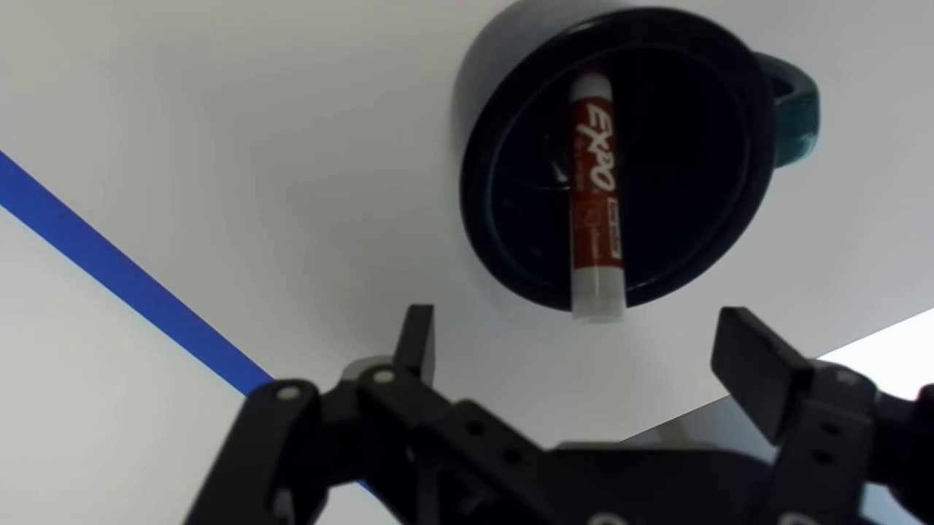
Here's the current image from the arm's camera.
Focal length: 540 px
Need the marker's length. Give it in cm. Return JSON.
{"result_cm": 9.2}
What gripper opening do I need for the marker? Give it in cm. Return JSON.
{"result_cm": 1.6}
